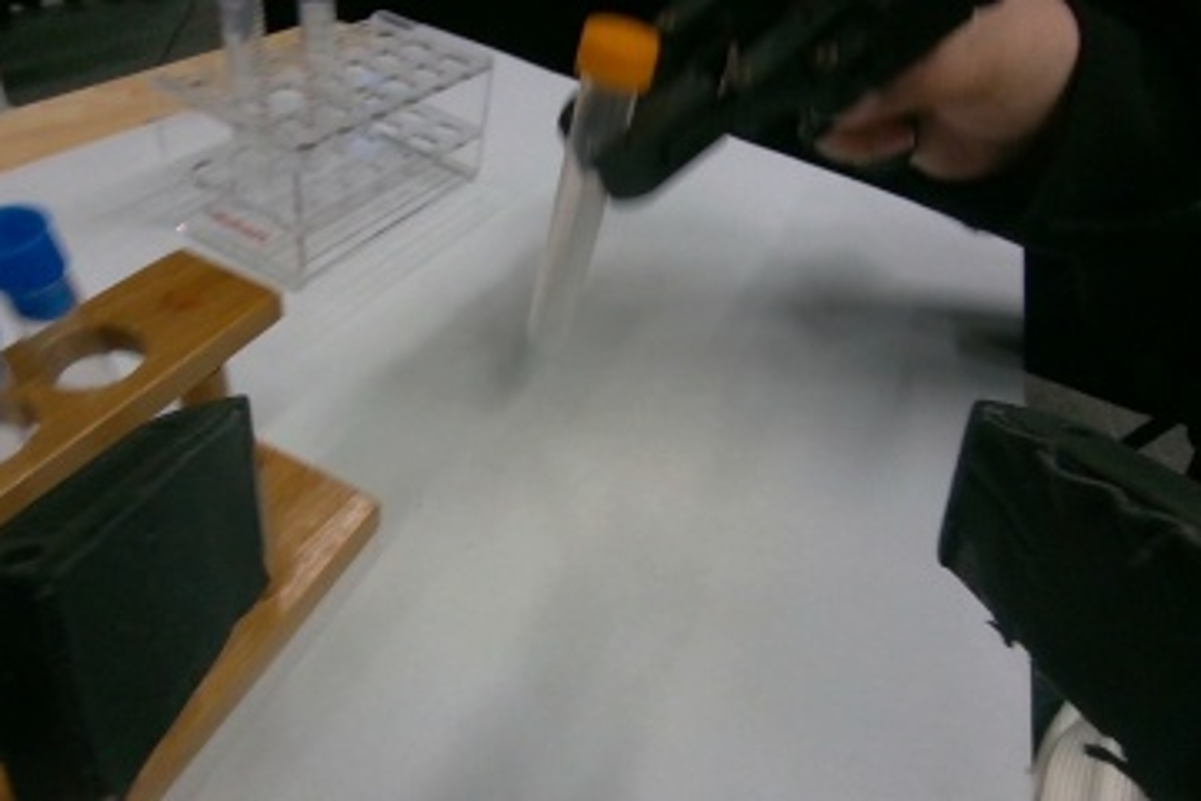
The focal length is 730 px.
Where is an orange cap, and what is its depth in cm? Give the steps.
Position in the image: (618, 45)
Opposite edges: (583, 43), (654, 61)
Span in pixels = √((654 - 583)² + (61 - 43)²) = 73 px
True span ≈ 2.0 cm
Distance = focal length × true span / span in pixels = 730 × 2.0 / 73 = 20.0 cm
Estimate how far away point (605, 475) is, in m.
0.284
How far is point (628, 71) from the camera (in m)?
0.191
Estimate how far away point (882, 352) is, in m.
0.375
